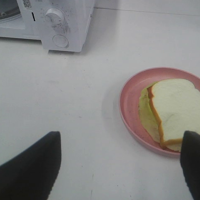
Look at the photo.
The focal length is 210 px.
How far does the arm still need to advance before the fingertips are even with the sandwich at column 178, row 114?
Estimated 226 millimetres.
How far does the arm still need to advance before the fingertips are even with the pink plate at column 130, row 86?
Estimated 325 millimetres.
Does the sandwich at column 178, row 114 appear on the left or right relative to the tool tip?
Right for the sandwich at column 178, row 114.
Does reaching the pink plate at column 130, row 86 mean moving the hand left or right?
Going by the photo, right.
